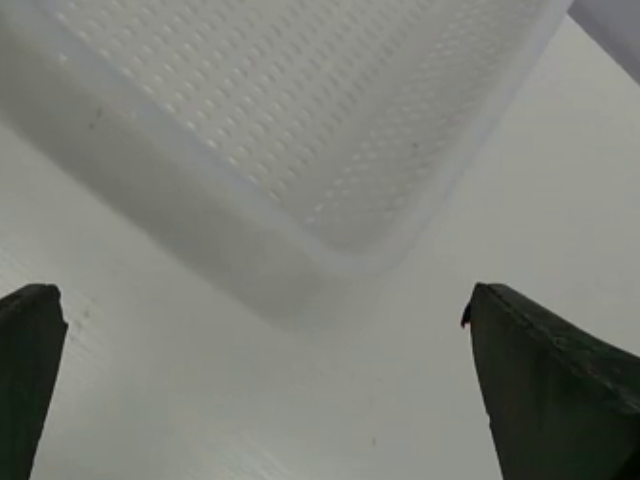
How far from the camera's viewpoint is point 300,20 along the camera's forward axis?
0.47m

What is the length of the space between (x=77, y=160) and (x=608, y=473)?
360 mm

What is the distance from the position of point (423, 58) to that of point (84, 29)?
21.6 cm

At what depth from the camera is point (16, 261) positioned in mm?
378

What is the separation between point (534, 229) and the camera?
20.50 inches

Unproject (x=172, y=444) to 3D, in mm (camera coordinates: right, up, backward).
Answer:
(-78, -108, -393)

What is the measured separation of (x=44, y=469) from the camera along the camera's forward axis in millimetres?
366

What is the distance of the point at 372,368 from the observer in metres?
0.45

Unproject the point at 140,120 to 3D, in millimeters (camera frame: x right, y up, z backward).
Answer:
(-77, 51, -315)

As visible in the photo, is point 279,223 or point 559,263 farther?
point 559,263

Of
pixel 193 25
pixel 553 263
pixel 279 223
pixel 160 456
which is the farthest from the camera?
pixel 553 263

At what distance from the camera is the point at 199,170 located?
32.8 centimetres

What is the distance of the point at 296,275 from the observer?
0.44m

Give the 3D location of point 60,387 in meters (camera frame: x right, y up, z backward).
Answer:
(-0.132, -0.075, -0.375)

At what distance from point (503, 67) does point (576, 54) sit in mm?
194

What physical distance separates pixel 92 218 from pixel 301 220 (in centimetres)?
12.0

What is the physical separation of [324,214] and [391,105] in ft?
0.31

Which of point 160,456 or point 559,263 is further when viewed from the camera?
point 559,263

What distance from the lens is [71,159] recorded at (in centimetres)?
40.0

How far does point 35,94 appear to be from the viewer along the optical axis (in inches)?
15.67

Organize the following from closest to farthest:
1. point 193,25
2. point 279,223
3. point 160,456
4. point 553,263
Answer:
1. point 279,223
2. point 160,456
3. point 193,25
4. point 553,263

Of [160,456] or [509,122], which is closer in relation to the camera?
[160,456]

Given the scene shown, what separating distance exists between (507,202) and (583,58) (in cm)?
14.7
